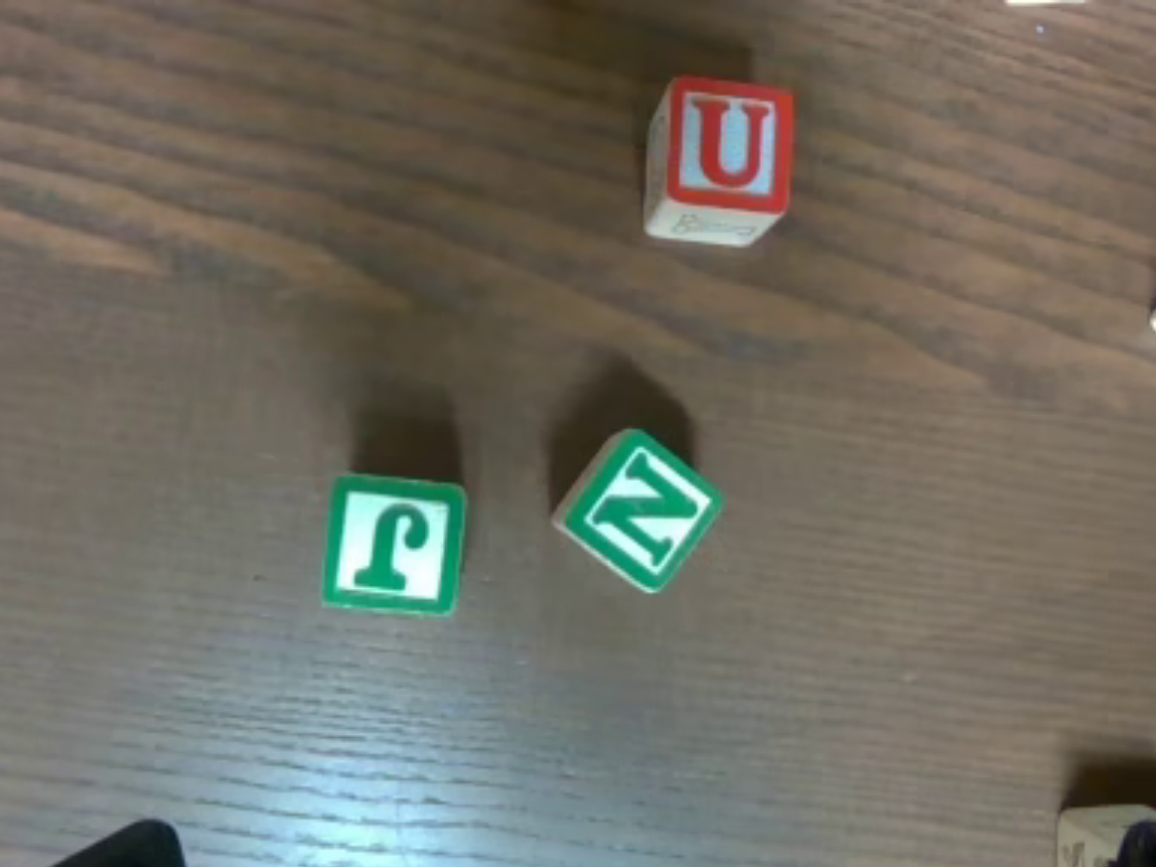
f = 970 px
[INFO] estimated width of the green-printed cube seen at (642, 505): 0.031m
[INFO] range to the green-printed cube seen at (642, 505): 0.229m
